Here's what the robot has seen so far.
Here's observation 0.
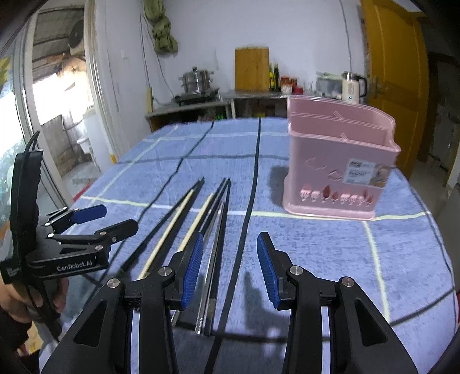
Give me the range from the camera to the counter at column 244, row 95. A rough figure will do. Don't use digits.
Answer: one hundred fifteen centimetres
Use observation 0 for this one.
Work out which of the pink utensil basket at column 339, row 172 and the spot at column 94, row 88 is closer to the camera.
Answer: the pink utensil basket at column 339, row 172
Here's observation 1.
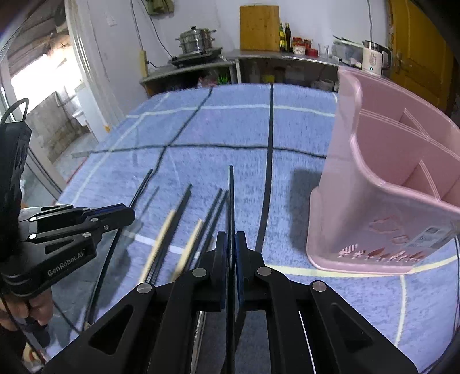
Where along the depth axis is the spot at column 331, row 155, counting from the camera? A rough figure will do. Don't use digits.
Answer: thirteen centimetres
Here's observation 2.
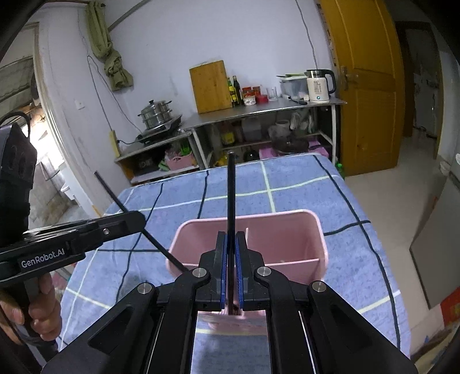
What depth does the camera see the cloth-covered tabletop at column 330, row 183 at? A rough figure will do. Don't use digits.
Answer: thirty-seven centimetres
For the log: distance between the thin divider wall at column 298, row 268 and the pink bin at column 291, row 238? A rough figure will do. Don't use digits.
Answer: four centimetres
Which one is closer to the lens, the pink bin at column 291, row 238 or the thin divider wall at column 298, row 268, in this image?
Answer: the thin divider wall
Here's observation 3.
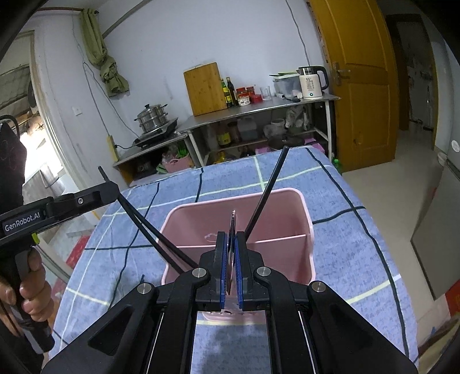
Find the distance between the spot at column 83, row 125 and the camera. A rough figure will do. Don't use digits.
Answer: ninety-five centimetres
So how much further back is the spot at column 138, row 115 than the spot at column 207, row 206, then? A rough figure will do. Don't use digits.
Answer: one hundred centimetres
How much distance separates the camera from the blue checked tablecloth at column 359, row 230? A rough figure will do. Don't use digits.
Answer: twenty-three centimetres
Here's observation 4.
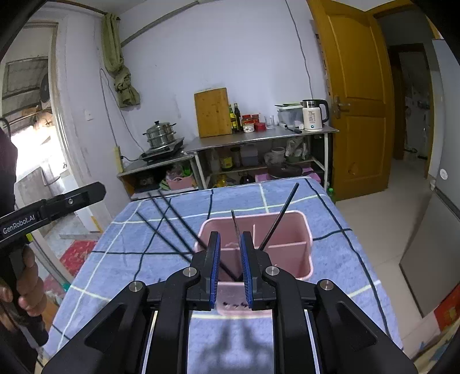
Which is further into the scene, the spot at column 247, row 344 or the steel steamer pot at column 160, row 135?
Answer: the steel steamer pot at column 160, row 135
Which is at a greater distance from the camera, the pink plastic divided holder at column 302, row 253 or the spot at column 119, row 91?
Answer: the spot at column 119, row 91
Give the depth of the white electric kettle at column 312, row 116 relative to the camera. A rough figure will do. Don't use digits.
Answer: one hundred seven centimetres
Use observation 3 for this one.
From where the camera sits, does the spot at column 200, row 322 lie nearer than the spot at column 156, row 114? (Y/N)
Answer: Y
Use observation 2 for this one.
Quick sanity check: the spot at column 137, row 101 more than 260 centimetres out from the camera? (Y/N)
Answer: N
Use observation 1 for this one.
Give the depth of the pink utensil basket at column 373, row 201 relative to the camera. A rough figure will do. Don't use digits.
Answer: six centimetres
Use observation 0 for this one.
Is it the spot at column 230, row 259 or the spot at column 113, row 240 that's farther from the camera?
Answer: the spot at column 230, row 259
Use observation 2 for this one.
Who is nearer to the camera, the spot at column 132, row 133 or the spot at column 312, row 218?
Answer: the spot at column 312, row 218
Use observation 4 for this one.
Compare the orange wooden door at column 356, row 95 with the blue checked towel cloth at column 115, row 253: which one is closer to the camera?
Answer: the blue checked towel cloth
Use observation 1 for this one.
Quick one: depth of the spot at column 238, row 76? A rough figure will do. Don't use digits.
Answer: ninety-six centimetres
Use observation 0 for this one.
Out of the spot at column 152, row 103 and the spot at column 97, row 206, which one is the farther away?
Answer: the spot at column 152, row 103
